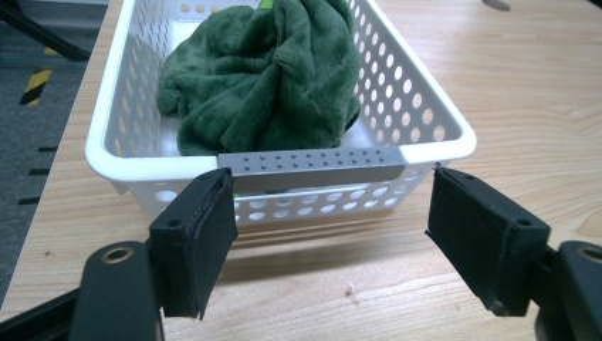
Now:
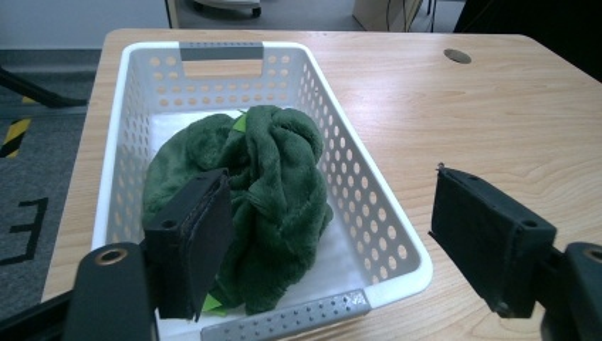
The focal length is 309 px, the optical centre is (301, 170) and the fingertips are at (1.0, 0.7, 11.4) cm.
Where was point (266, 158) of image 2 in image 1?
[295, 21]
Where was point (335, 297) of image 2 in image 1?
[367, 149]
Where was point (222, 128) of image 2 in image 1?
[246, 15]
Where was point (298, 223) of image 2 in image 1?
[328, 85]
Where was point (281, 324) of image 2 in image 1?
[307, 162]
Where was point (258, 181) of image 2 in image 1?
[285, 42]
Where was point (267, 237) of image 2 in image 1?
[293, 98]
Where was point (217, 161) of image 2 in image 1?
[241, 40]
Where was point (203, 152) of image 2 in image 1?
[226, 35]
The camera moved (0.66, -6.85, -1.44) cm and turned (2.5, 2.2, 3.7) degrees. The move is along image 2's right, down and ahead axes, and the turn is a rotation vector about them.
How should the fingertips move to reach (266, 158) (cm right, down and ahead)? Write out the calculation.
In image 1: (295, 21)
Lens distortion: small
With the camera's turn undone = (295, 21) rotated by (-2.5, -2.2, -3.7) degrees = (274, 38)
Shift in y = 38 - 158 = -120 px
Pixels from centre = 38 - 170 = -132 px
Depth = (focal length × move down - pixels from centre × move ahead) / shift = (309 × (-6.85) - (-132) × (-1.44)) / (-120) = (-2116.65 - 190.08) / (-120) = -2306.73 / (-120) = 19.2 cm
Right of the camera = (x - centre x) × depth / focal length = (266 - 301) × 19.2 / 309 = -2.2 cm
Down from the camera = (y - centre y) × depth / focal length = (158 - 170) × 19.2 / 309 = -0.7 cm
From the fingertips = (right, down, depth) - fingertips = (-2.2, -0.7, 19.2) - (1.0, 0.7, 11.4) = (-3.2, -1.4, 7.8) cm
Is that point where the fingertips would close? no
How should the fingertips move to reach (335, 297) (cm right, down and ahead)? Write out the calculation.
In image 1: (367, 149)
Lens distortion: small
With the camera's turn undone = (367, 149) rotated by (-2.5, -2.2, -3.7) degrees = (354, 159)
Shift in y = 159 - 297 = -138 px
Pixels from centre = 159 - 170 = -11 px
Depth = (focal length × move down - pixels from centre × move ahead) / shift = (309 × (-6.85) - (-11) × (-1.44)) / (-138) = (-2116.65 - 15.84) / (-138) = -2132.49 / (-138) = 15.5 cm
Right of the camera = (x - centre x) × depth / focal length = (335 - 301) × 15.5 / 309 = 1.7 cm
Down from the camera = (y - centre y) × depth / focal length = (297 - 170) × 15.5 / 309 = 6.4 cm
From the fingertips = (right, down, depth) - fingertips = (1.7, 6.4, 15.5) - (1.0, 0.7, 11.4) = (0.7, 5.7, 4.1) cm
Is that point where the fingertips would close? no
